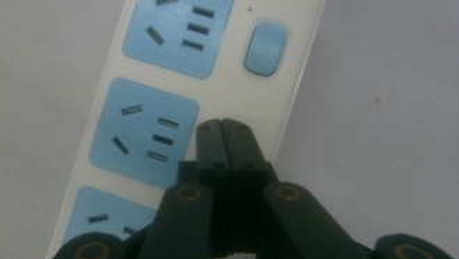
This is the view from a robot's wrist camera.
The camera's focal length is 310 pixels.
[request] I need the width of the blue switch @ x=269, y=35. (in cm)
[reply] 1.1 cm
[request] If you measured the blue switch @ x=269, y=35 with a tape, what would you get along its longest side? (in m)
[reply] 0.018 m
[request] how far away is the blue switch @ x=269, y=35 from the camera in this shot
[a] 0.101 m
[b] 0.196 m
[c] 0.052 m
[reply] a
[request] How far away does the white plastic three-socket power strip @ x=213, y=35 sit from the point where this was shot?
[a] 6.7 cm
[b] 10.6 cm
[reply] b
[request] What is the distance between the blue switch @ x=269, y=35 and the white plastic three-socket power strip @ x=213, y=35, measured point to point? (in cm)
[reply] 1.9 cm
